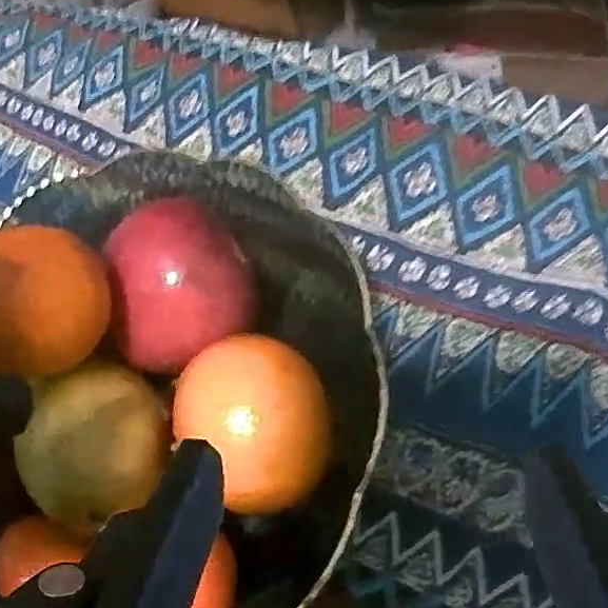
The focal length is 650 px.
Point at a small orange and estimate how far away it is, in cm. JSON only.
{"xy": [249, 392], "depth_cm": 21.6}
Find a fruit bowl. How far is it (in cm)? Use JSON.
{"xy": [313, 292], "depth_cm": 25.9}
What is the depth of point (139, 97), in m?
0.361
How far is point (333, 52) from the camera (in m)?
0.337
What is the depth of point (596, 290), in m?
0.250
